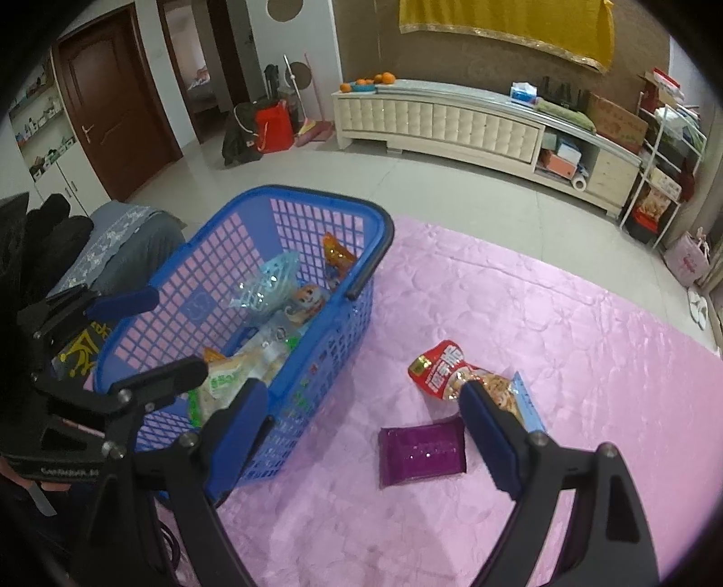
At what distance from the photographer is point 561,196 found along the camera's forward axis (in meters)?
1.095

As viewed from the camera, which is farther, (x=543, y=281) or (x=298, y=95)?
(x=298, y=95)

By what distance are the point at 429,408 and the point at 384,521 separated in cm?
11.4

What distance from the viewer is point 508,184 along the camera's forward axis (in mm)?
1155

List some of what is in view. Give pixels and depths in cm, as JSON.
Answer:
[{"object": "pink tablecloth", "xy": [497, 316], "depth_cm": 28.8}, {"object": "red snack bag", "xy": [436, 368], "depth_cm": 25.3}, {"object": "purple packet", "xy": [423, 454], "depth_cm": 21.0}, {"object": "basket", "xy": [289, 199], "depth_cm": 24.6}]

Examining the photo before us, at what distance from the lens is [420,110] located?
110.6 cm

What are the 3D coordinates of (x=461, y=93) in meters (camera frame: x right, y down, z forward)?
(0.466, -1.013, 0.965)

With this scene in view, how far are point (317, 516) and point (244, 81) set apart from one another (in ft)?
12.285

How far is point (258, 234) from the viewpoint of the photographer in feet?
0.926

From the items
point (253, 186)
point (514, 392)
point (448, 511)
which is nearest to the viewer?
point (448, 511)

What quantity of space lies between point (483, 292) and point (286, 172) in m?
1.444

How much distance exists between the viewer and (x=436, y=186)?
3.829 feet

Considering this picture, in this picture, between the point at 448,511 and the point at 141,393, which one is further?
the point at 448,511

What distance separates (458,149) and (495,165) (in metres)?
0.207

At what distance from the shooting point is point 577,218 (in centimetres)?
100.3

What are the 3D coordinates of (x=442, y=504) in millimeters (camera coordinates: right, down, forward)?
(69, 171, 188)

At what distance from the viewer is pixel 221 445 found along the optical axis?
0.217ft

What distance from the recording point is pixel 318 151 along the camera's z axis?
1.501 meters
